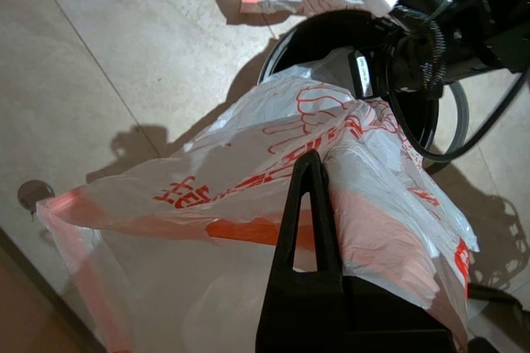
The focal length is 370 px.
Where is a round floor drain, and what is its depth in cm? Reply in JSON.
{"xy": [34, 191], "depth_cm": 66.8}
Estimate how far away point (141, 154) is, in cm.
69.4
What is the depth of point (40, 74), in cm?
63.7
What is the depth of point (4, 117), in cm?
63.7
